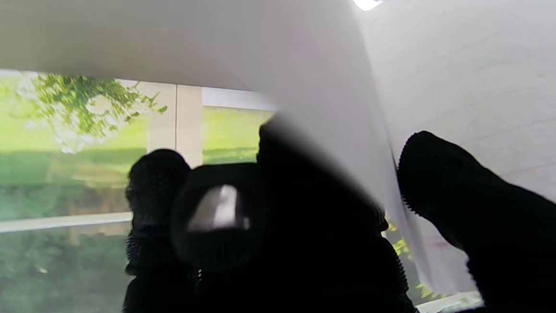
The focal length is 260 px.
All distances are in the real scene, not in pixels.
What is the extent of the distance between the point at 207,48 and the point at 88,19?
0.12 meters

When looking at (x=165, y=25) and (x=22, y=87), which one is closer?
(x=165, y=25)

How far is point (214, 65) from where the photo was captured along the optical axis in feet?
1.21

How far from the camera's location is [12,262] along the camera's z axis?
1.247ft

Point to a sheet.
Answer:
(473, 76)

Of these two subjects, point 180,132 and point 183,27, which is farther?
point 180,132

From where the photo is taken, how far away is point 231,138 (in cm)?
47.1

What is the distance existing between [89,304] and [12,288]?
105 millimetres

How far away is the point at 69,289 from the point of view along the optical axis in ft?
1.29

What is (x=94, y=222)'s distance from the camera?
1.332ft

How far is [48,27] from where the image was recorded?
259 millimetres

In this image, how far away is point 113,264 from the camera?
401mm

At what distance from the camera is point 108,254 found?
403 mm

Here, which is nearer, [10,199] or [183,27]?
[183,27]

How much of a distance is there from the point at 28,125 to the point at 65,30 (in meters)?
0.21

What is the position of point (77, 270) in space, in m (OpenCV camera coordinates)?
(-0.299, 0.170, 0.396)

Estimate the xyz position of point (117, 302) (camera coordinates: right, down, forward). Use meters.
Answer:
(-0.242, 0.219, 0.399)

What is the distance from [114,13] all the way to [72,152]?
0.27 m
